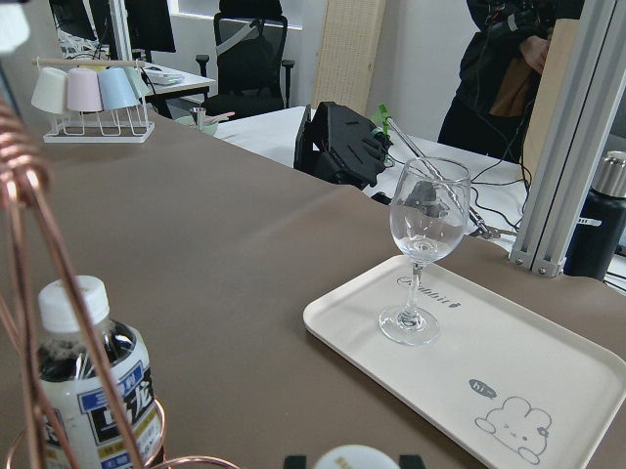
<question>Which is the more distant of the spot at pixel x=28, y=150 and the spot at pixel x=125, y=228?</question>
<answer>The spot at pixel x=125, y=228</answer>
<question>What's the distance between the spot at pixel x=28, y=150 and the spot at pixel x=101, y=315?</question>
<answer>Around 9.8 cm</answer>
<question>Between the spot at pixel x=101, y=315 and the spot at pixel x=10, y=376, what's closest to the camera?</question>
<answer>The spot at pixel x=101, y=315</answer>
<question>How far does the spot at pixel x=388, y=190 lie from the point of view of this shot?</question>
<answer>Around 112.1 cm</answer>
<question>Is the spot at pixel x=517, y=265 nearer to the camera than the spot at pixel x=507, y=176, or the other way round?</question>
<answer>The spot at pixel x=517, y=265</answer>
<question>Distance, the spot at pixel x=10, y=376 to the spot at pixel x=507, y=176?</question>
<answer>Around 119.3 cm</answer>
